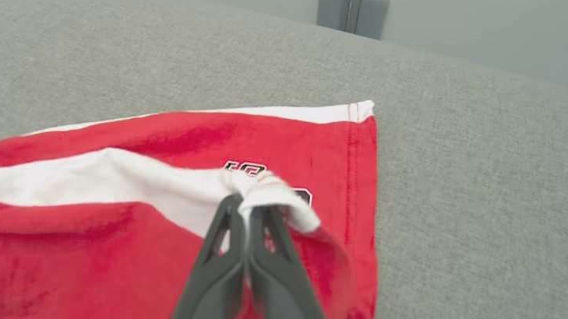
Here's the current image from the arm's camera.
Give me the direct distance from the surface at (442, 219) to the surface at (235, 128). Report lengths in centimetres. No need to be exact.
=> I'd say 14cm.
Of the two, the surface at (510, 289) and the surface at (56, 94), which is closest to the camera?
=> That would be the surface at (510, 289).
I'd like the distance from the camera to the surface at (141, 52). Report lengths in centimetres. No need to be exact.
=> That's 33cm.
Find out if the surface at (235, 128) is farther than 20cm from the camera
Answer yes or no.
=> Yes.
